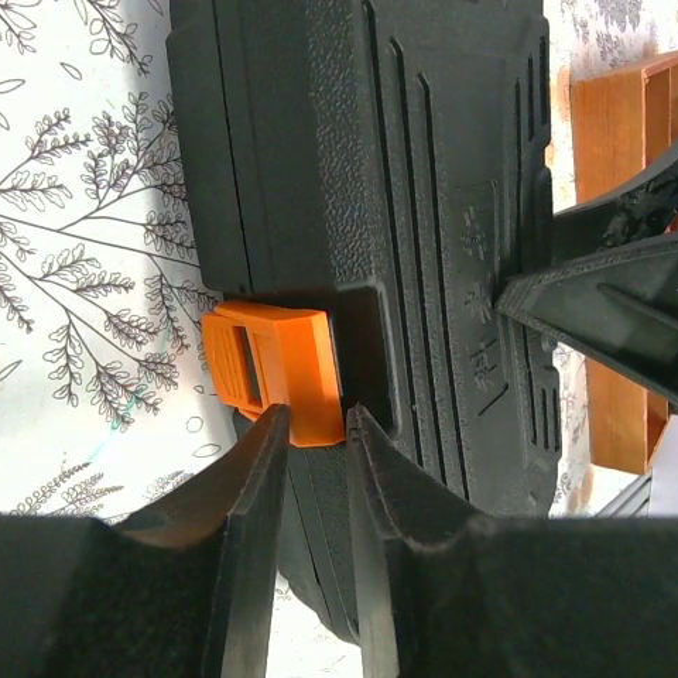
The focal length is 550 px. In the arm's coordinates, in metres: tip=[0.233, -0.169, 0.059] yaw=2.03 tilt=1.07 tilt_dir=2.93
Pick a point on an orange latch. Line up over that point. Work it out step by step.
Orange latch: pixel (270, 353)
Spot straight below the gripper: (314, 414)
Error right in the image ≈ -0.009 m
Error up in the image ≈ 0.017 m
Image right, in the arm's axes = (cos(yaw), sin(yaw)) = (cos(2.03), sin(2.03)) = (-0.443, 0.896)
Image up, in the arm's axes = (-sin(yaw), cos(yaw)) = (-0.896, -0.443)
Move = error right × image right + error up × image up = -0.009 × (-0.443, 0.896) + 0.017 × (-0.896, -0.443) = (-0.011, -0.016) m
New position = tip + move = (0.233, -0.169) + (-0.011, -0.016) = (0.222, -0.185) m
Length of the move = √((-0.011)² + (-0.016)²) = 0.019 m
Lined up before the move (within 0.02 m)? 0.019 < 0.02, so yes
